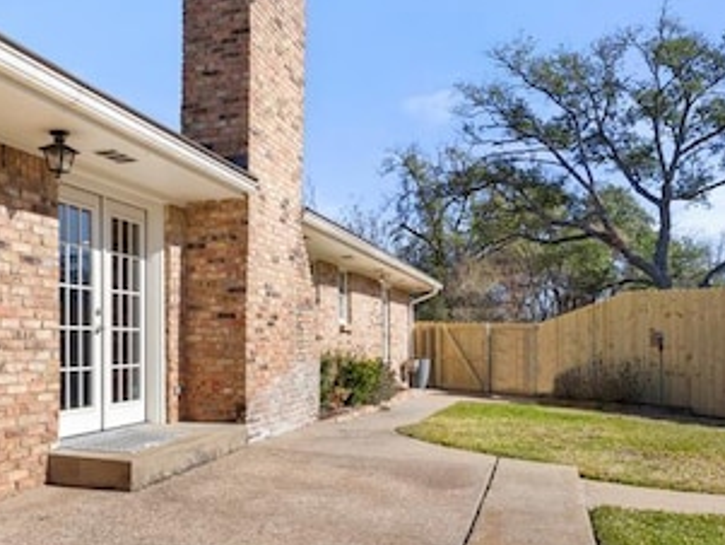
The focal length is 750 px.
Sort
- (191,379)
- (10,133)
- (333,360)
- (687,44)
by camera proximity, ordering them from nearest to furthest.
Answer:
(10,133) → (191,379) → (333,360) → (687,44)

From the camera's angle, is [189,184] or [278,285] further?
[278,285]

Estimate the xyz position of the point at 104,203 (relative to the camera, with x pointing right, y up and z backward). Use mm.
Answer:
(-2631, 711, -7403)

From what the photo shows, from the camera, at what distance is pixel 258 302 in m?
8.83

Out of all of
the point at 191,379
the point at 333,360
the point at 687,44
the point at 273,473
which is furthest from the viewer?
the point at 687,44

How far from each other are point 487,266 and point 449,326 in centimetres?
914

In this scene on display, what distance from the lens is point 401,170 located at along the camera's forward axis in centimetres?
3347

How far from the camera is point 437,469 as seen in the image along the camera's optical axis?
7.39 meters

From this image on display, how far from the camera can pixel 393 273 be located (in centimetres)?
1673

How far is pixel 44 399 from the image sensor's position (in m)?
5.89

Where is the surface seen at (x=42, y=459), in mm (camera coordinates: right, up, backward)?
(-2654, -1546, -5793)

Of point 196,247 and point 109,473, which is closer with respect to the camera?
point 109,473

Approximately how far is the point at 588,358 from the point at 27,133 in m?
14.5

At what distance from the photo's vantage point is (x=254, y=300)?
8.69m

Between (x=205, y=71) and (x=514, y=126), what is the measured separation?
21.4 m

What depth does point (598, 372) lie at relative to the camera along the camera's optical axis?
56.1 ft

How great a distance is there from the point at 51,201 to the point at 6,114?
1.15 m

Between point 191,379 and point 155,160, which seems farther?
point 191,379

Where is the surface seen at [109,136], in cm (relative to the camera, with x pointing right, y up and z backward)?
(-205, 111, -593)

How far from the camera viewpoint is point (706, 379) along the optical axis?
14335 millimetres

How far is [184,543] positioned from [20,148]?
11.5 ft

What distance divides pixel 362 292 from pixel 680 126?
16254 mm

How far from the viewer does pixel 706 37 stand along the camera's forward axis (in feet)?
89.1
